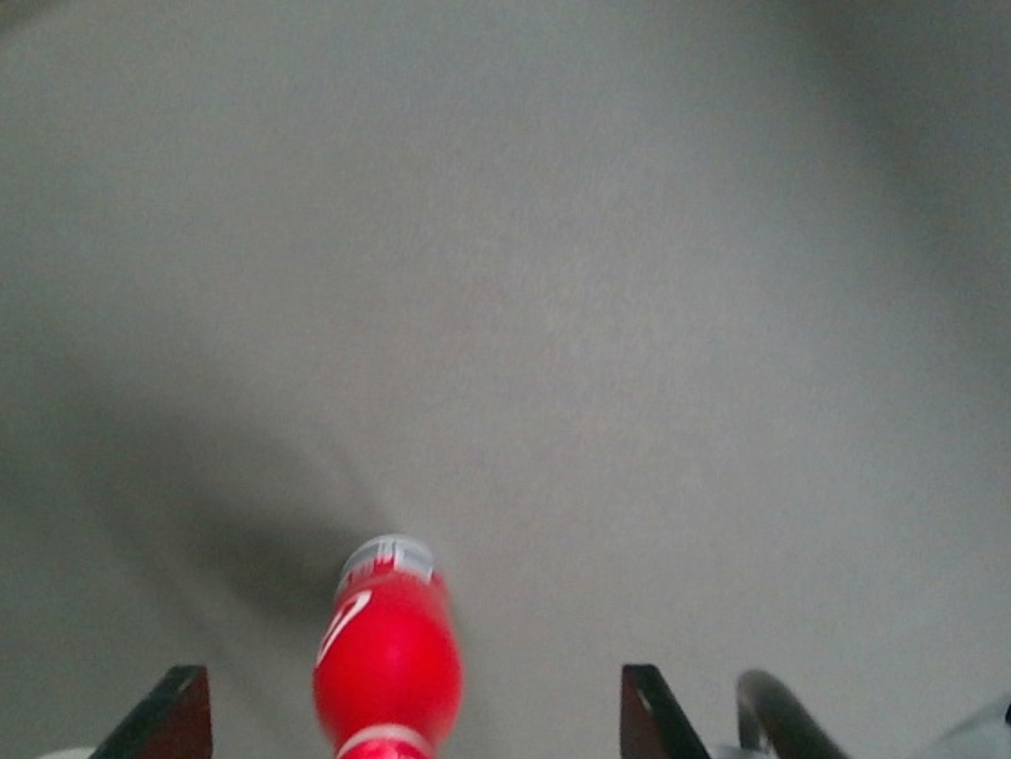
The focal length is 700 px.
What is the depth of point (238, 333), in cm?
32.0
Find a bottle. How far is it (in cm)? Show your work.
Pixel: (389, 670)
Endpoints: (316, 703), (458, 703)
Size in pixels = 458 − 316 = 142 px
Physical size ≈ 4.2 cm
Depth = focal length × physical size ÷ size in pixels = 700 × 4.2 ÷ 142 = 20.7 cm
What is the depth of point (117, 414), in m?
0.32
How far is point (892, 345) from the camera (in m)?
0.36
